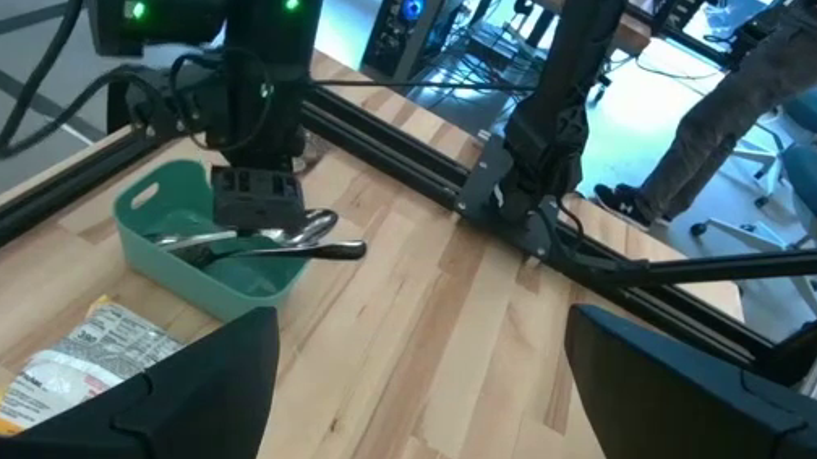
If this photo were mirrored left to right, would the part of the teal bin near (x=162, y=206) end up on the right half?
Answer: yes
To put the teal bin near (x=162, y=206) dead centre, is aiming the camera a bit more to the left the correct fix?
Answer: yes
